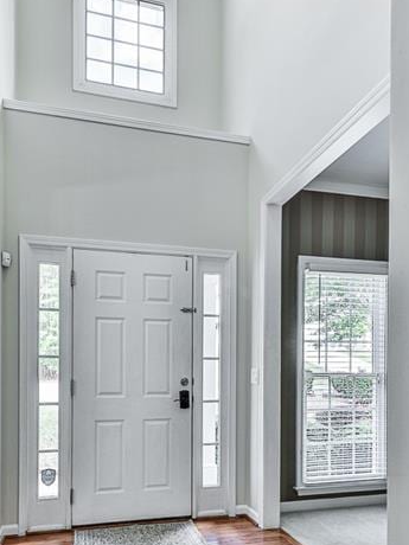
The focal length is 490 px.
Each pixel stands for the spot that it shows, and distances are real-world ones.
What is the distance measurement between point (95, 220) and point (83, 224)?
0.09 meters

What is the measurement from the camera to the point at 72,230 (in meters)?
3.50

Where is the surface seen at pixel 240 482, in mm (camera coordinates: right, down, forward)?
(274, 1618, 3598)

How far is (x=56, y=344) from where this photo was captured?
133 inches

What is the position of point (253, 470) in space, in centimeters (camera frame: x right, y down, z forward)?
(37, 150, 356)

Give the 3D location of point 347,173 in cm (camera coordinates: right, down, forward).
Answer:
(116, -78, 420)

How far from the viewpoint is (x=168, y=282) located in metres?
3.68

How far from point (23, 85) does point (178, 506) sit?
3516 mm

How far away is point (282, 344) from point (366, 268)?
1046 mm

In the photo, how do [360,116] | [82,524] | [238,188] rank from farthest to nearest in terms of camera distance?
[238,188] → [82,524] → [360,116]

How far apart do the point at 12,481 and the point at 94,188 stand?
84.6 inches

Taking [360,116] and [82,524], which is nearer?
[360,116]

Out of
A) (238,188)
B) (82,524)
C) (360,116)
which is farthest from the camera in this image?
(238,188)

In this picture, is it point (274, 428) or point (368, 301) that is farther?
point (368, 301)

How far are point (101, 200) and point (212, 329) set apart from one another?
1.28 metres

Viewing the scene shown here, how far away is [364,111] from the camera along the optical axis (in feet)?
8.28

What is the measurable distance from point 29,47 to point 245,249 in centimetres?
238

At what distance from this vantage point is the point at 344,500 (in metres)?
4.01

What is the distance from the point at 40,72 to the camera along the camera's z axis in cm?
408

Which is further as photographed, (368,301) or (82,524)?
(368,301)

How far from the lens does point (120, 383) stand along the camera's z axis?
11.4ft

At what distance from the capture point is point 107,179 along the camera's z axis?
3.64 m

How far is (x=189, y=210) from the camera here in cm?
381
